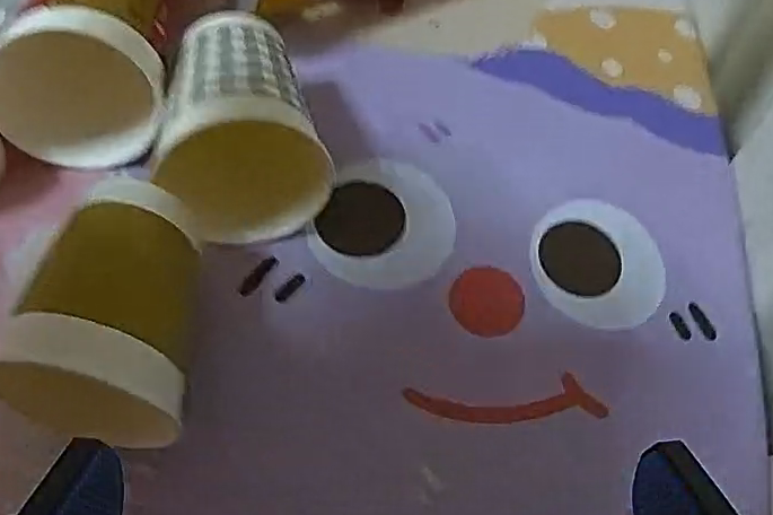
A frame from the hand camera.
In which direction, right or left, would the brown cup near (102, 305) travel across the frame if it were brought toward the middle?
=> right
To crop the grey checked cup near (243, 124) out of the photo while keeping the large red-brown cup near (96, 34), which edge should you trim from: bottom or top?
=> bottom
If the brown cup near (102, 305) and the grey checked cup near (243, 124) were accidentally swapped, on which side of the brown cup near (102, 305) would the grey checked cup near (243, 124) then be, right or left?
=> left
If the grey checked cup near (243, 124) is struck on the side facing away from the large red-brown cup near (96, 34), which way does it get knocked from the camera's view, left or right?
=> left
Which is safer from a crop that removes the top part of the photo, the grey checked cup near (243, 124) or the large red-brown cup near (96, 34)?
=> the grey checked cup
